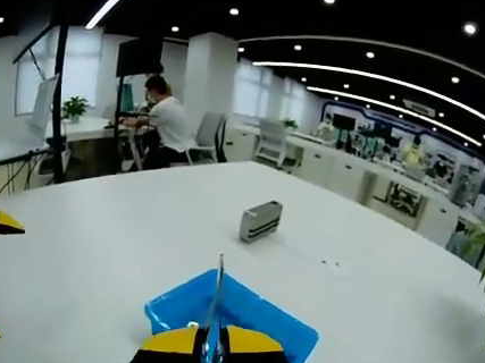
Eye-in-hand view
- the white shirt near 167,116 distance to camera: 7.0 ft
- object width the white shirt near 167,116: 1.0 ft
